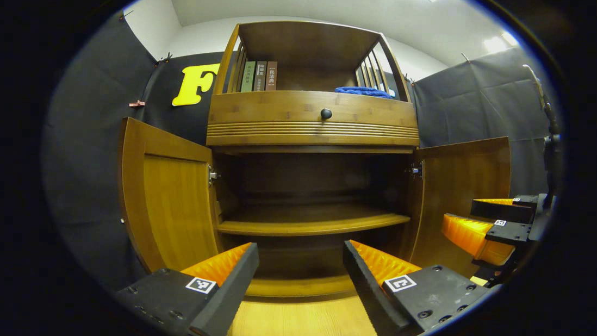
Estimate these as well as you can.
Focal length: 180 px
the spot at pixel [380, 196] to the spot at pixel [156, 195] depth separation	46.6 cm
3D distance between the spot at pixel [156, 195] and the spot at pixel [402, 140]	51.4 cm
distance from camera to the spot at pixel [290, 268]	59.1 cm
